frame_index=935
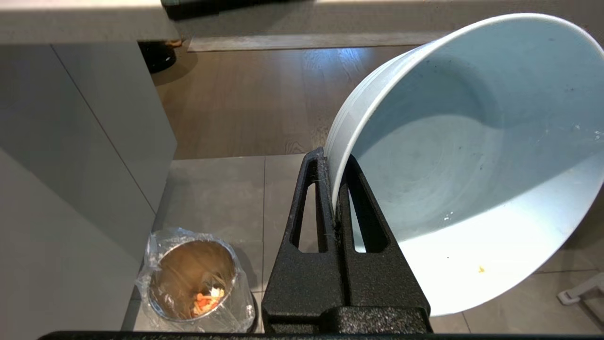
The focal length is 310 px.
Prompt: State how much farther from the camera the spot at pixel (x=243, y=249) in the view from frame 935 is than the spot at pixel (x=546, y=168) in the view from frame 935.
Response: approximately 886mm

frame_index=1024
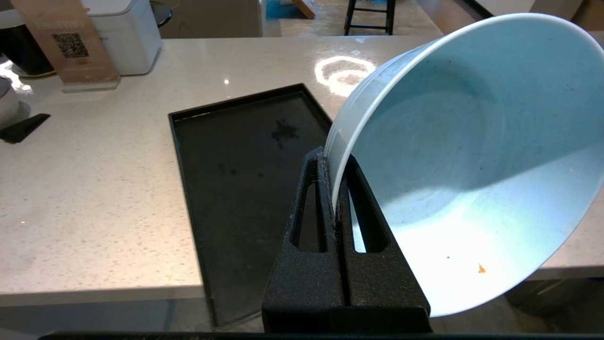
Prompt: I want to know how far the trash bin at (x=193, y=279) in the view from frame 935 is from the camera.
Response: approximately 838mm

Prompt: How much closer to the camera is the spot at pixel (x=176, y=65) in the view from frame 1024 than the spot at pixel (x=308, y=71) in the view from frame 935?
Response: 1182mm

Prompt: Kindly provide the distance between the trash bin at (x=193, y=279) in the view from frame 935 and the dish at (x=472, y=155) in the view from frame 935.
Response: approximately 815mm

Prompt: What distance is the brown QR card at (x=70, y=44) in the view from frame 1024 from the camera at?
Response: approximately 528mm

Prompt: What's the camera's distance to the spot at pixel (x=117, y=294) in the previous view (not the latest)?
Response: approximately 786mm

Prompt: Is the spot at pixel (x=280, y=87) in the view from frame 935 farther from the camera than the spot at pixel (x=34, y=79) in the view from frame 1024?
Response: yep

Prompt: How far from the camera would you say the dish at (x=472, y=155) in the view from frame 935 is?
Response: approximately 200mm

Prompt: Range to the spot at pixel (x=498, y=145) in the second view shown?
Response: approximately 193mm

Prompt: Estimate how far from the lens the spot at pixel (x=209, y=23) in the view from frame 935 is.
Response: approximately 322mm

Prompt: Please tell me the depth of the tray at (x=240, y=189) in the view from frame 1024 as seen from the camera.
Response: approximately 414mm

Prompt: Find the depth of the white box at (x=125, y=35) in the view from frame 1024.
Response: approximately 549mm

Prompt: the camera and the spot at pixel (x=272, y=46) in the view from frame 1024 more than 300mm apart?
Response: yep

